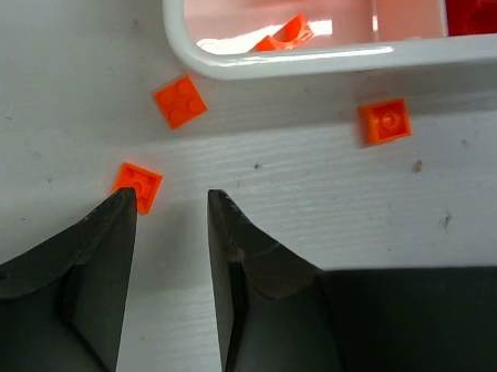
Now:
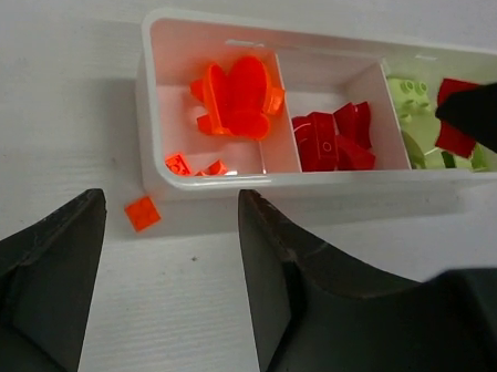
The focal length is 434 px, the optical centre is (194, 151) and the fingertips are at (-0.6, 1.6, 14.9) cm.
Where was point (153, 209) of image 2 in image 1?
[195, 96]
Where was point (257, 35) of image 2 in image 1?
out of view
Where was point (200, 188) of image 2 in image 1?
[256, 76]
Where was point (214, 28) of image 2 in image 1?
out of view
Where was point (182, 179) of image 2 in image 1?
[227, 63]
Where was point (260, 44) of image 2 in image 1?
out of view
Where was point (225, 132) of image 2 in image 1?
out of view
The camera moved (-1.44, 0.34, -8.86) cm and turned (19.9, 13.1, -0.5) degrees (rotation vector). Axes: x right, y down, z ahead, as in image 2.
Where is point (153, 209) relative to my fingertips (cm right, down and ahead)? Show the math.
Same point in image 1: (195, 96)
Lens distortion: small
With the camera's turn undone = (195, 96) rotated by (-19.9, -13.1, 0.5) degrees = (92, 249)
Parallax in x = 92 - 153 = -61 px
Pixels from centre = 92 - 194 = -102 px
Depth = (focal length × move right - pixels from centre × move ahead) / parallax = (434 × (-1.44) - (-102) × (-8.86)) / (-61) = (-624.96 - 903.72) / (-61) = -1528.68 / (-61) = 25.1 cm
Right of the camera = (x - centre x) × depth / focal length = (153 - 194) × 25.1 / 434 = -2.4 cm
Down from the camera = (y - centre y) × depth / focal length = (209 - 151) × 25.1 / 434 = 3.4 cm
Offset = (right, down, depth) - fingertips = (-2.4, 3.4, 25.1) - (-0.6, 1.6, 14.9) = (-1.8, 1.8, 10.2) cm
Would the fingertips close on that exact spot? no
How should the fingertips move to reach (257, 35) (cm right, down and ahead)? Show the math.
Same point in image 1: out of view, so can't triangulate
Depth ≈ 24.9 cm
Right of the camera = (x - centre x) × depth / focal length = (257 - 194) × 24.9 / 434 = 3.6 cm
Down from the camera = (y - centre y) × depth / focal length = (35 - 151) × 24.9 / 434 = -6.7 cm
Offset = (right, down, depth) - fingertips = (3.6, -6.7, 24.9) - (-0.6, 1.6, 14.9) = (4.2, -8.3, 10.0) cm
Would the fingertips close on that exact spot? no
